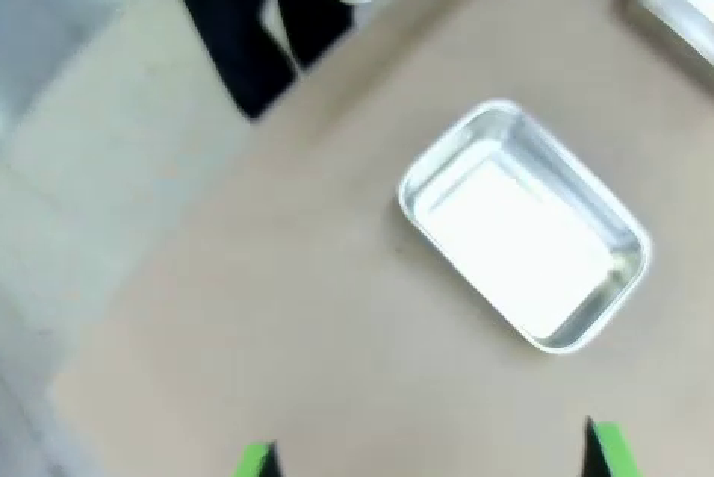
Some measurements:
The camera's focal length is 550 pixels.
<question>Am I right that the tray at pixel (x=525, y=221) is wider than 200 millimeters?</question>
<answer>No.</answer>
<question>Please tell me how long the tray at pixel (x=525, y=221) is. [millimetres] Digits only.</question>
<answer>195</answer>
<question>From where this photo was taken, how far away is the tray at pixel (x=525, y=221)? [millimetres] Digits only.</question>
<answer>466</answer>
